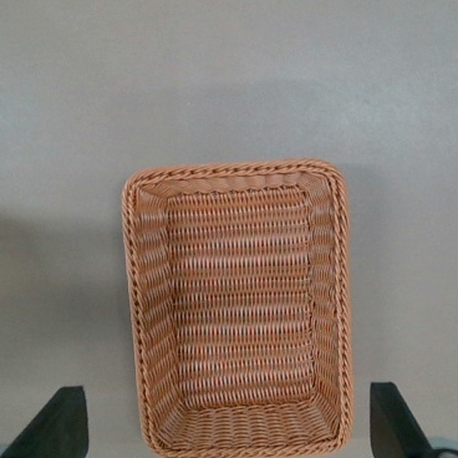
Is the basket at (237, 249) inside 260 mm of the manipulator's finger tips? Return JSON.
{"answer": false}
